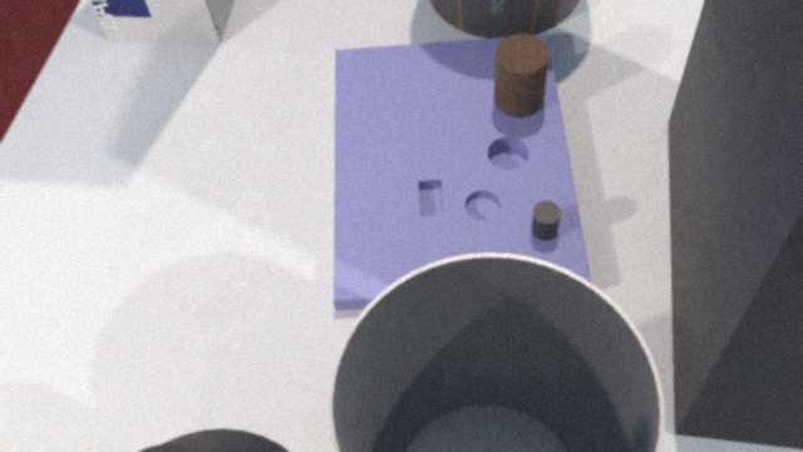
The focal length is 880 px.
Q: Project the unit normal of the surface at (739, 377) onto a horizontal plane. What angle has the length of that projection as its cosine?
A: 0°
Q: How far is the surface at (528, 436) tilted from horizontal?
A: 0°
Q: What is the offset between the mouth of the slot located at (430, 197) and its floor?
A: 0.5 centimeters
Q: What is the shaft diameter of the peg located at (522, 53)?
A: 2.5 centimeters
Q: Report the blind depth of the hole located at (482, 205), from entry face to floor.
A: 0.4 centimeters
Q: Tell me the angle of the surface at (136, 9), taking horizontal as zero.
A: 90°
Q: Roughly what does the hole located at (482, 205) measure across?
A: 1.6 centimeters
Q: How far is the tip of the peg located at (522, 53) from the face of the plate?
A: 3.1 centimeters
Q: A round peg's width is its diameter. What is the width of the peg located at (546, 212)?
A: 1.2 centimeters
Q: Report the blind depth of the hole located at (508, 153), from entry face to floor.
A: 0.8 centimeters
